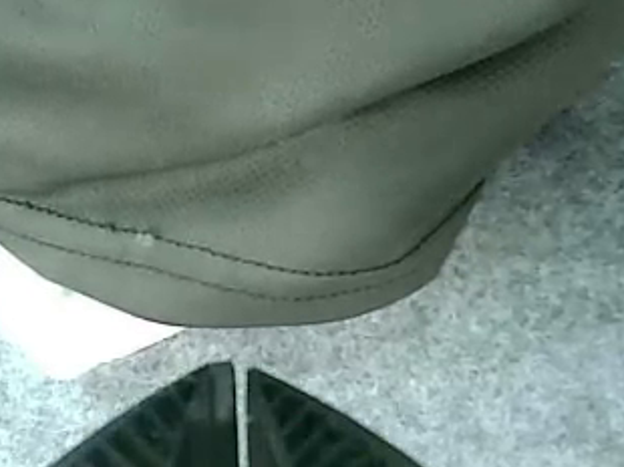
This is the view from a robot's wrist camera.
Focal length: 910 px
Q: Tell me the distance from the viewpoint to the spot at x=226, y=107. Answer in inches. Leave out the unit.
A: 6.1
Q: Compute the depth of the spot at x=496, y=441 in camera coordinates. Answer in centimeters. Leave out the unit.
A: 19.2
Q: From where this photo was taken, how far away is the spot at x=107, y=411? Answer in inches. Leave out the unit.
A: 8.2
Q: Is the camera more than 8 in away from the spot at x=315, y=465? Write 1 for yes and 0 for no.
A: 0
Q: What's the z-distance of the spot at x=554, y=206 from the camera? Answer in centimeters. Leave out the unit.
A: 18.3
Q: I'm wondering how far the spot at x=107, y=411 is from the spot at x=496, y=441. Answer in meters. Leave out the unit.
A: 0.087
